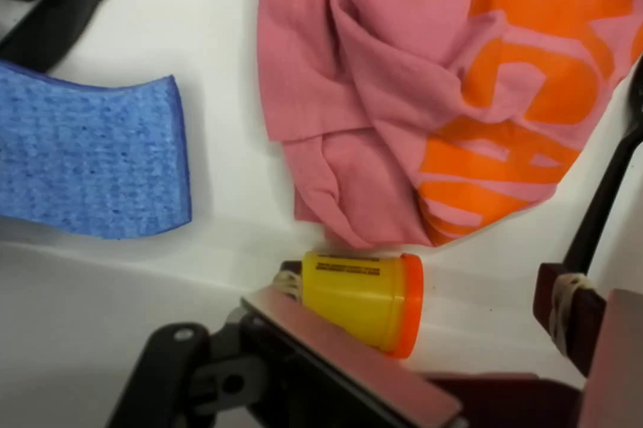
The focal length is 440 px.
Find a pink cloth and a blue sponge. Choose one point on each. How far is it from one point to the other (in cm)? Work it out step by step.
Pink cloth: at (360, 125), depth: about 18.9 cm
Blue sponge: at (68, 155), depth: about 17.7 cm
Difference in the image plane: about 12.0 cm
Depth difference = 18.9 - 17.7 = 1.2 cm
Distance = sqrt(difference in the image plane^2 + depth difference^2) = sqrt(12.0^2 + 1.2^2) = 12.1 cm
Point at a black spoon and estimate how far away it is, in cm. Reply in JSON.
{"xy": [604, 186], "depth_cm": 24.3}
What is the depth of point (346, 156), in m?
0.195
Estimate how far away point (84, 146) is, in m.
0.177
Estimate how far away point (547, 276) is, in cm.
15.4
